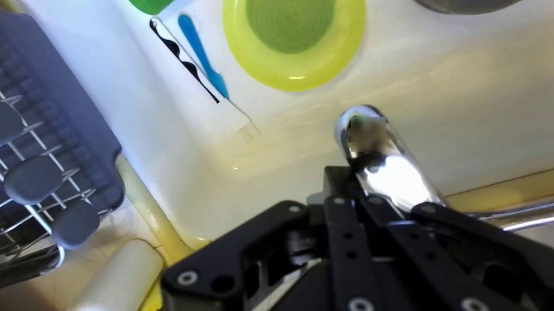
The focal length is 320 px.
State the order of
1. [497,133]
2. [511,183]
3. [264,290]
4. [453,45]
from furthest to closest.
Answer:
1. [453,45]
2. [497,133]
3. [511,183]
4. [264,290]

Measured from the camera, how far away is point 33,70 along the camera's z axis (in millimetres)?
361

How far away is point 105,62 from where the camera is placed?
17.56 inches

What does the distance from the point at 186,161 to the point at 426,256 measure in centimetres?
48.7

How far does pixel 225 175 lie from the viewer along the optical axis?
0.59 m

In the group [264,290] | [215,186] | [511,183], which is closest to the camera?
[264,290]

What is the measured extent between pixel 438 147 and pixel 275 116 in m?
0.26

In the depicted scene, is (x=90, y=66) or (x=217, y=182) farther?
(x=217, y=182)

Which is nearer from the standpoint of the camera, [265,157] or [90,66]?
[90,66]

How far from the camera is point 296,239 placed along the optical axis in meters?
0.12

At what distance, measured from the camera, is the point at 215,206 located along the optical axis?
0.54 metres

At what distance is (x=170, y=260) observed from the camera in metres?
0.50

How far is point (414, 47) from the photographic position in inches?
18.48

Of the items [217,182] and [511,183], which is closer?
[511,183]

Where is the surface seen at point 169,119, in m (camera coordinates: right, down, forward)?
(-0.182, -0.061, 0.526)

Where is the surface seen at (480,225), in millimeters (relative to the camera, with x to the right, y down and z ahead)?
(70, 24, 111)

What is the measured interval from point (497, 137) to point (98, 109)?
0.52m

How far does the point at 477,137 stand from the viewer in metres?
0.43

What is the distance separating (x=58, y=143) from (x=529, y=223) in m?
0.48

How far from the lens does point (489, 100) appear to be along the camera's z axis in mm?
473

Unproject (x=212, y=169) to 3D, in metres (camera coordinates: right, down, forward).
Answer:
(-0.122, 0.023, 0.586)

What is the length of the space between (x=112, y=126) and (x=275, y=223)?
385 millimetres

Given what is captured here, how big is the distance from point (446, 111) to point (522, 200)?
0.581 ft
